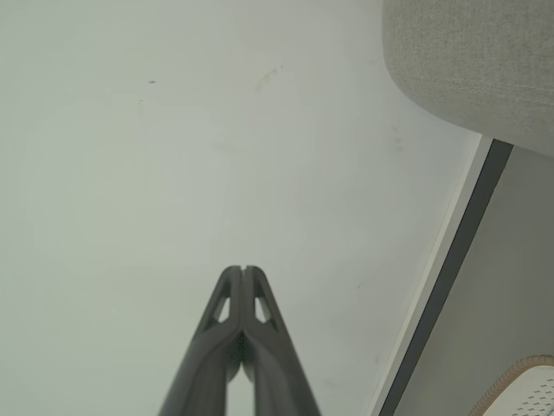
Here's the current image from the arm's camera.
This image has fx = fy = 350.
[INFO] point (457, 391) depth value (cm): 68
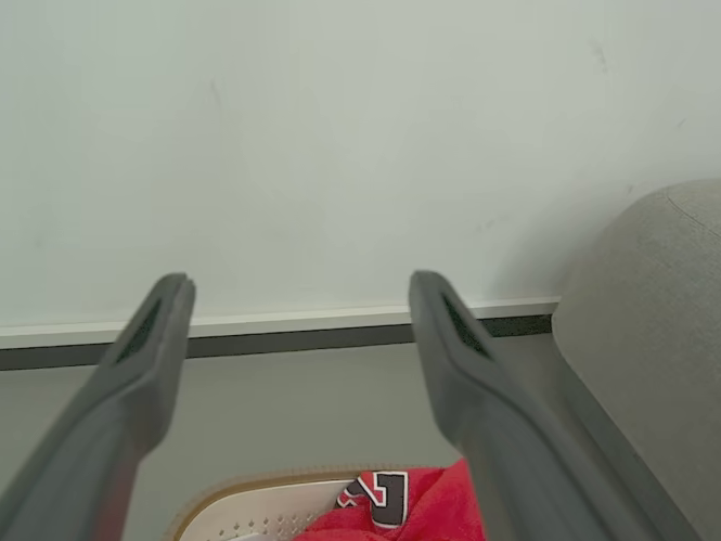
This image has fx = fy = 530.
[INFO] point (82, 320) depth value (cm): 64
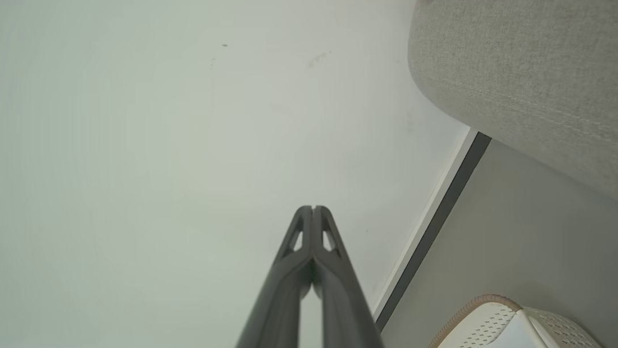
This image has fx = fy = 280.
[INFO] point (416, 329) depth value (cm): 74
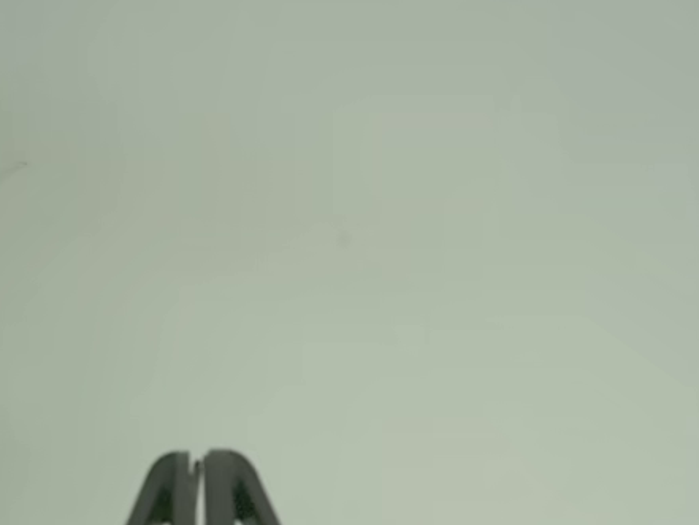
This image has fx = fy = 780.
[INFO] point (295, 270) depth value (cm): 60
